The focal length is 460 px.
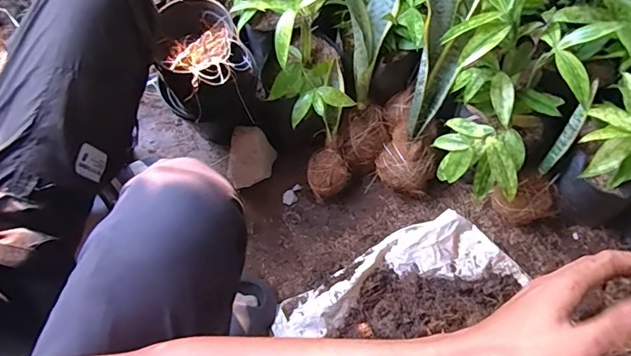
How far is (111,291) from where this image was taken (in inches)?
14.81

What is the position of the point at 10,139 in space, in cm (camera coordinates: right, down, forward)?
(-36.3, -4.6, 54.7)

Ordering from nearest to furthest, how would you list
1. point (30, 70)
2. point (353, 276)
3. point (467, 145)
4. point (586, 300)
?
point (586, 300), point (30, 70), point (467, 145), point (353, 276)

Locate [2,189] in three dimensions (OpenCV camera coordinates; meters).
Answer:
(-0.368, 0.014, 0.541)

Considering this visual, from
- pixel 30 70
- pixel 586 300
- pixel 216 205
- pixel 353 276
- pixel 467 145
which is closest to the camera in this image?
pixel 586 300

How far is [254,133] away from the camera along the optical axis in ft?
2.772

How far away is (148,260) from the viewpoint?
1.238 ft

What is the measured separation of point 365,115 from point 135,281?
0.545 meters

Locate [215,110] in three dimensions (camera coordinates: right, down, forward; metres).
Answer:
(-0.176, -0.117, 0.805)

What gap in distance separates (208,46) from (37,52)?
22.7cm

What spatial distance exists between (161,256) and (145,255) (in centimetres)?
1.3

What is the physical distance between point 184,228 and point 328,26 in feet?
1.940

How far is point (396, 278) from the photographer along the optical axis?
76.2cm

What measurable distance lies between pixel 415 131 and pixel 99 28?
1.639ft

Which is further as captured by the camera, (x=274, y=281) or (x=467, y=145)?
(x=274, y=281)

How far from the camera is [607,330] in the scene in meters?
0.277

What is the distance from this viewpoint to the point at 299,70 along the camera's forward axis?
779 millimetres

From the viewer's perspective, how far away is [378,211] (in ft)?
2.775

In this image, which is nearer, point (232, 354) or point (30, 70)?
point (232, 354)

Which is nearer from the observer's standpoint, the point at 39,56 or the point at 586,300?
the point at 586,300

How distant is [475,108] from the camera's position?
748 millimetres

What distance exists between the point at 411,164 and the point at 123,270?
541 millimetres

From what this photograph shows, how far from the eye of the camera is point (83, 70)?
55.3 centimetres
